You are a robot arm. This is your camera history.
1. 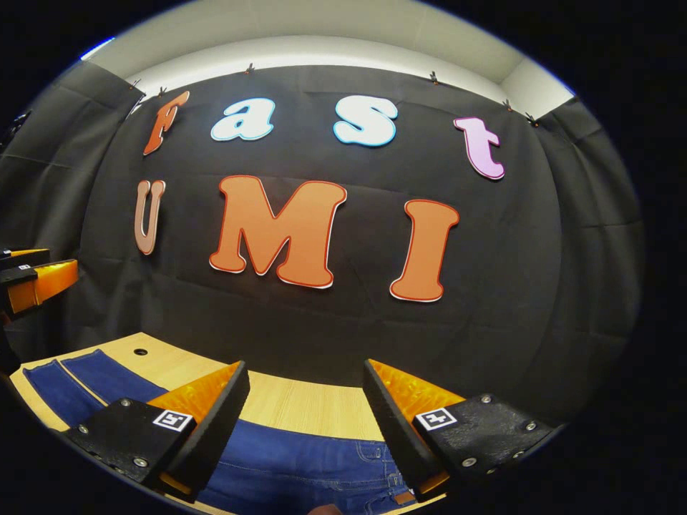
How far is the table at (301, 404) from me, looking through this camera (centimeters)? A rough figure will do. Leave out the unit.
50
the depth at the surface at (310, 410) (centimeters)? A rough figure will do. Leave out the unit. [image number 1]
48
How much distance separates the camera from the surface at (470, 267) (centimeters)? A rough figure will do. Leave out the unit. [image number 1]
58
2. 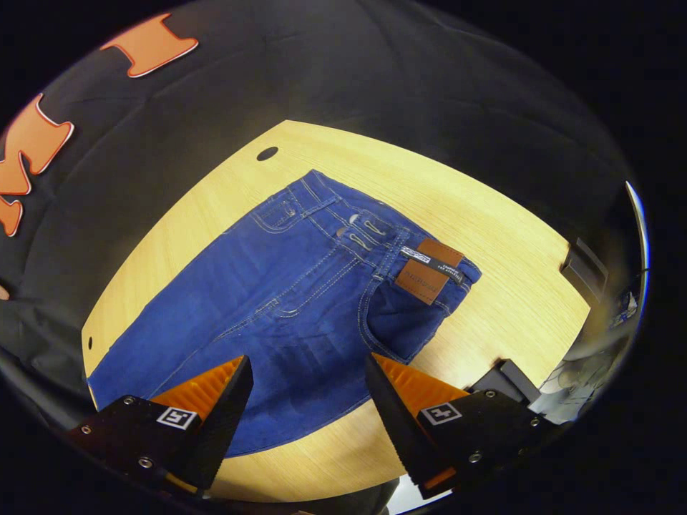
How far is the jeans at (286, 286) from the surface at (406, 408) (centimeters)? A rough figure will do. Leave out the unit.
19
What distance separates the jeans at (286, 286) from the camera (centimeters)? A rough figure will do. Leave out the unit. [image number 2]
24
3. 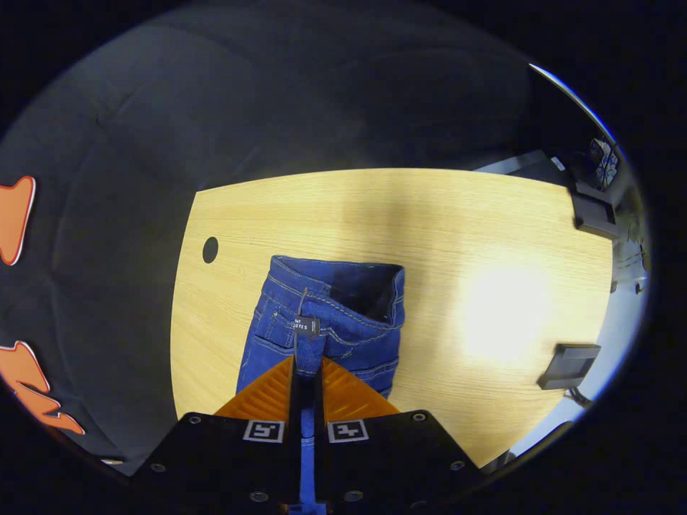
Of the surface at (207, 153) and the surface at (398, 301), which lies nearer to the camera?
surface at (398, 301)
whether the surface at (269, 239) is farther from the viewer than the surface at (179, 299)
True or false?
False
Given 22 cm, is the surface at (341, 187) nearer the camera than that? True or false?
False
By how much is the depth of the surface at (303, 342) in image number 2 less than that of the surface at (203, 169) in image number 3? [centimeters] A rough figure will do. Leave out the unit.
22
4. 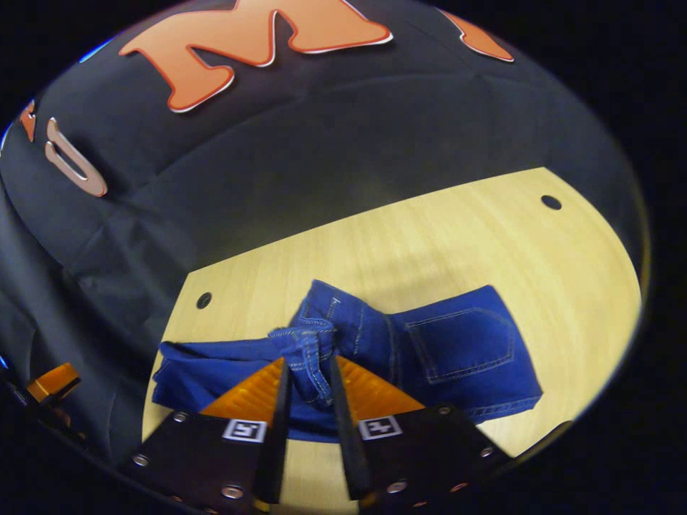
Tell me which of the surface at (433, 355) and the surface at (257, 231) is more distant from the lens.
surface at (257, 231)
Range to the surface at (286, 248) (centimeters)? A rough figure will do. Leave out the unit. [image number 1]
56
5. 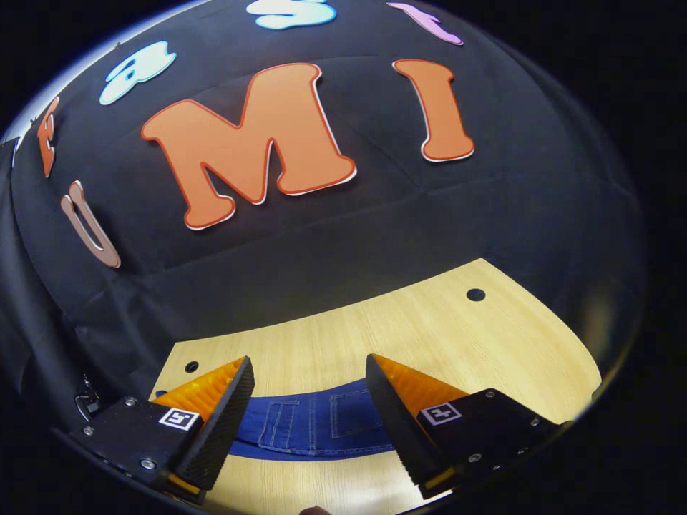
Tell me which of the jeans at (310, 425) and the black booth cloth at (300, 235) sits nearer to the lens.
jeans
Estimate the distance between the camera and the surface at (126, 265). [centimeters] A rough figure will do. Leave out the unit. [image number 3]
29
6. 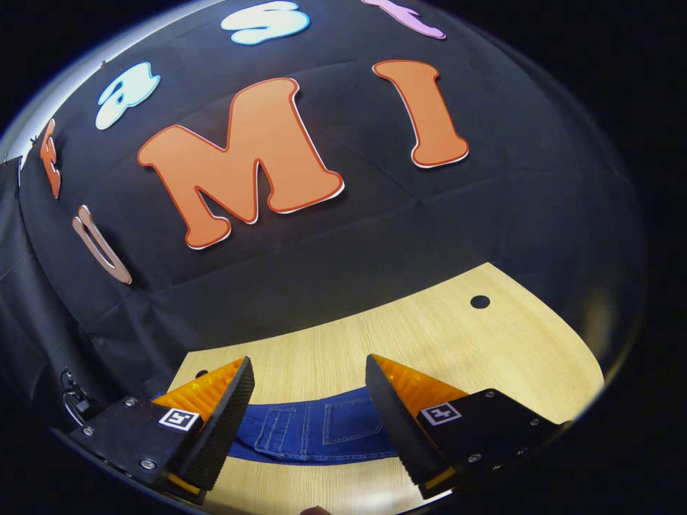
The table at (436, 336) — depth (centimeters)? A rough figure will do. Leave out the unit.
48
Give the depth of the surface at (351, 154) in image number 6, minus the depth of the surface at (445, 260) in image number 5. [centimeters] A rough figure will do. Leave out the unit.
-25
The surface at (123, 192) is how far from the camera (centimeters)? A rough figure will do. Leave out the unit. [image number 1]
53
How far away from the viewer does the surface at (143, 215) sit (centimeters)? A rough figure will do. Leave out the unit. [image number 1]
56
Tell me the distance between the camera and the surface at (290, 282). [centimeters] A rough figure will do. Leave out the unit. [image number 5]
54
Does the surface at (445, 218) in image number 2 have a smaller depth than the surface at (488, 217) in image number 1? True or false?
True
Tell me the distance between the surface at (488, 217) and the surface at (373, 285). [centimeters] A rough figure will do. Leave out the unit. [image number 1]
42
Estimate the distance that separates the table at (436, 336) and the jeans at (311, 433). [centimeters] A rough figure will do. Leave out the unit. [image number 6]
36
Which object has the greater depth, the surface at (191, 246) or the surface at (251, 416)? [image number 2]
surface at (191, 246)
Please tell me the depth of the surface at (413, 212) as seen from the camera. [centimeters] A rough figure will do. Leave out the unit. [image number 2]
26
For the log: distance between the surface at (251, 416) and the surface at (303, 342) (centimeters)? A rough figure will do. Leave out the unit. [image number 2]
11
